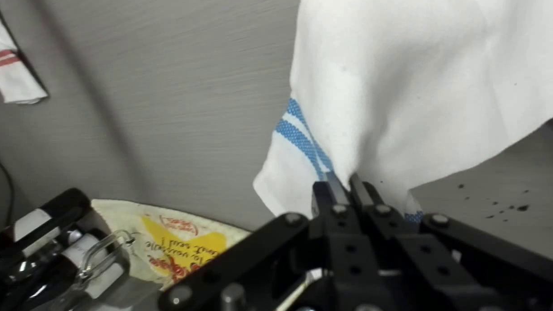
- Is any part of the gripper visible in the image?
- Yes, part of the gripper is visible.
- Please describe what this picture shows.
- A black gripper is positioned at a white cloth with blue stripes on a grey surface, with a yellow and cream printed package and other items at the lower left and part of a red-striped white cloth at the upper left.
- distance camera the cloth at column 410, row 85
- Roughly 157 mm.
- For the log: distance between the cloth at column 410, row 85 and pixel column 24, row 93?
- It comes to 724 mm.
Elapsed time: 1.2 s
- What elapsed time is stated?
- The stated elapsed time is 1.2 s.
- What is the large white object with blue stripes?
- A cloth.
